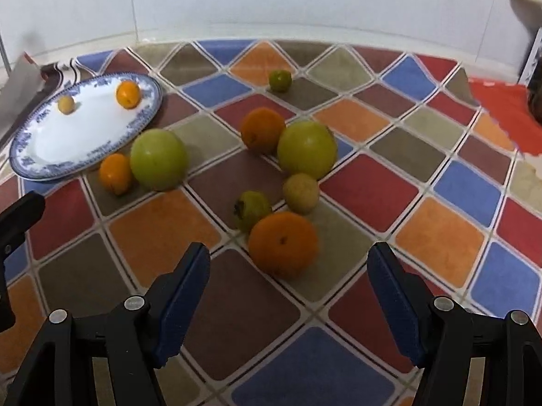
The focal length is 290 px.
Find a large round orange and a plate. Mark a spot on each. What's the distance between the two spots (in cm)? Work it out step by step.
Large round orange: at (283, 242), depth ≈ 15.7 cm
Plate: at (54, 145), depth ≈ 24.7 cm
Gap in the image plane ≈ 27.6 cm
Depth gap = 24.7 - 15.7 = 9.0 cm
Distance = sqrt(gap in the image plane^2 + depth gap^2) = sqrt(27.6^2 + 9.0^2) = 29.0 cm
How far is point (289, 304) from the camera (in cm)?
16.1
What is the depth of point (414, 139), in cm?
29.3
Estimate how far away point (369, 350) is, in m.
0.140
